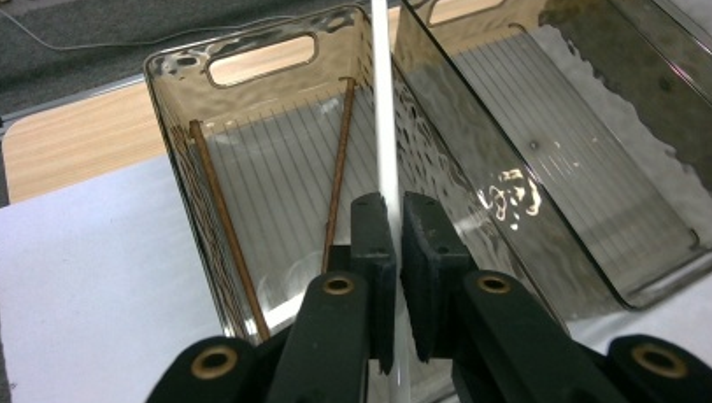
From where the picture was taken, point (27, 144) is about 31 centimetres away.
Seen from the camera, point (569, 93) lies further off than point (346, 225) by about 6 centimetres.
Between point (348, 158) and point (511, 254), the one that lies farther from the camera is point (348, 158).
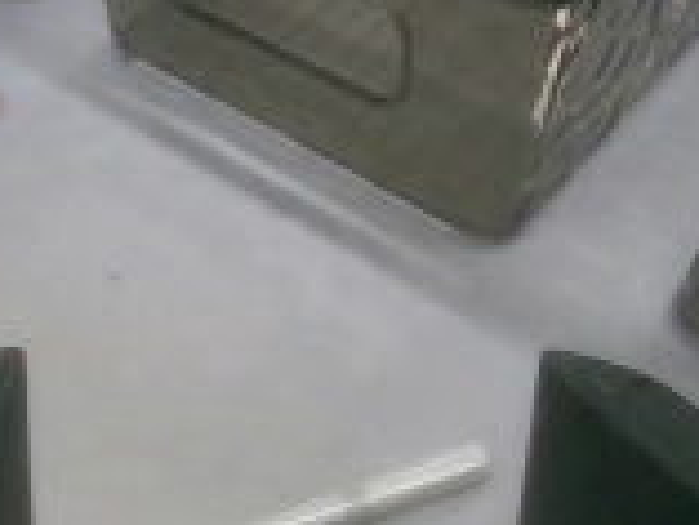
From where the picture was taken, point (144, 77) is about 31 centimetres away.
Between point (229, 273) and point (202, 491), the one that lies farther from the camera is point (229, 273).
